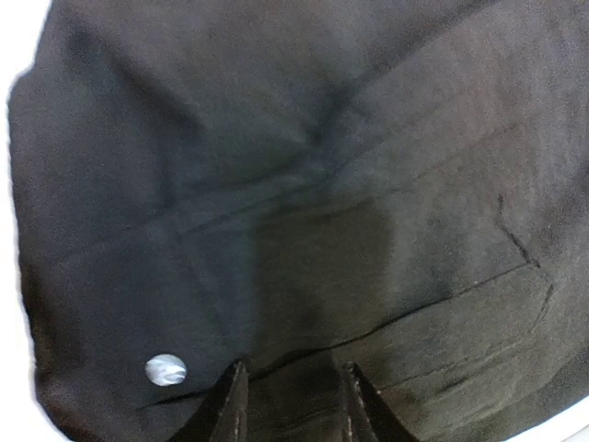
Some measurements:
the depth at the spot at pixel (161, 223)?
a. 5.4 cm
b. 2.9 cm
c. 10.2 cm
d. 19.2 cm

c

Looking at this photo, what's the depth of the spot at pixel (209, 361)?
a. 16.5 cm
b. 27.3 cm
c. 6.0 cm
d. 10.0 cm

d

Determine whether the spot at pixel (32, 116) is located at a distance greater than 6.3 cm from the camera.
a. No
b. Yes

b

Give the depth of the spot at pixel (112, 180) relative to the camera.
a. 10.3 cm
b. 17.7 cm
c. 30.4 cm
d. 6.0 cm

a

